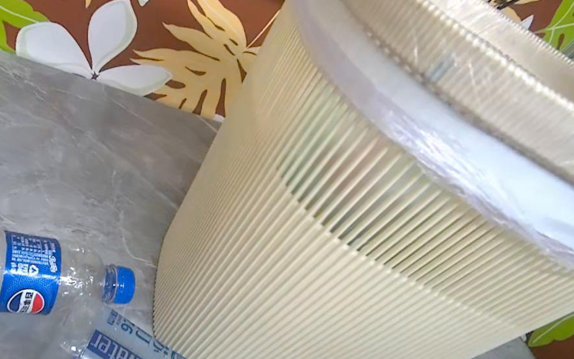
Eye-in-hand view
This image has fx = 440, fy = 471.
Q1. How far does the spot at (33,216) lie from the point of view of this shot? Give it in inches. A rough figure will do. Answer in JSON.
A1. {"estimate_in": 14}

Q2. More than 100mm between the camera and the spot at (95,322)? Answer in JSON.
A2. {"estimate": true}

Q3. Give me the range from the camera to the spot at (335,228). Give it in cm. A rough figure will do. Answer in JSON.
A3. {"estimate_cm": 25}

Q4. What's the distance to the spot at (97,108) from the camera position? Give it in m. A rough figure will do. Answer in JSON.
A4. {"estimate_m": 0.55}

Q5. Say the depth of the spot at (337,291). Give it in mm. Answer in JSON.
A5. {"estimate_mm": 274}

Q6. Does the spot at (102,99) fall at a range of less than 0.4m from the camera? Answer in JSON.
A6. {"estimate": false}

